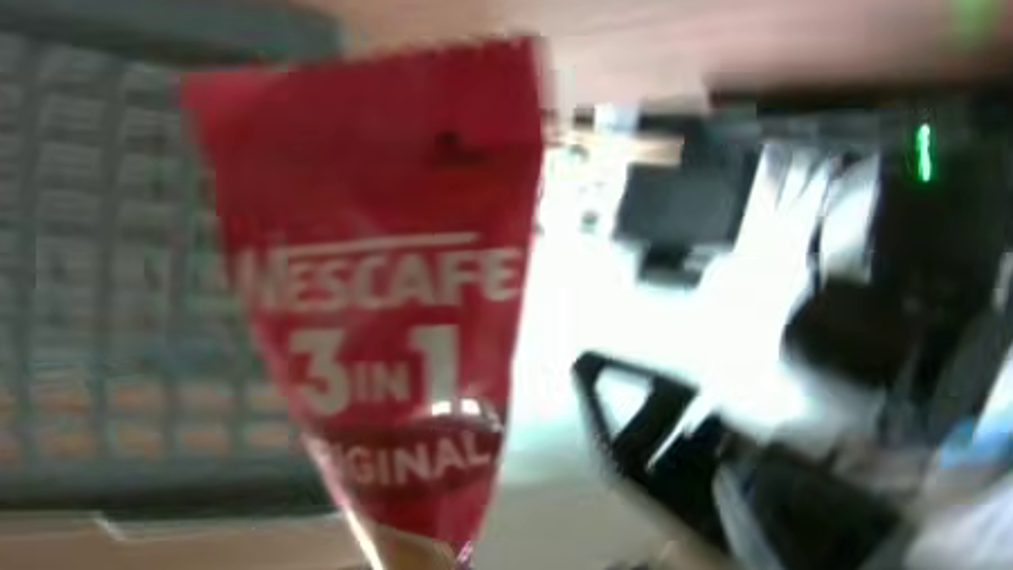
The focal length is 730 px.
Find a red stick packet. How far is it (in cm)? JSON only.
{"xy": [374, 154], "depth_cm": 7.0}
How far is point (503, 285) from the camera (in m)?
0.072
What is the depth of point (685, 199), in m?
2.421
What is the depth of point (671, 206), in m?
2.416
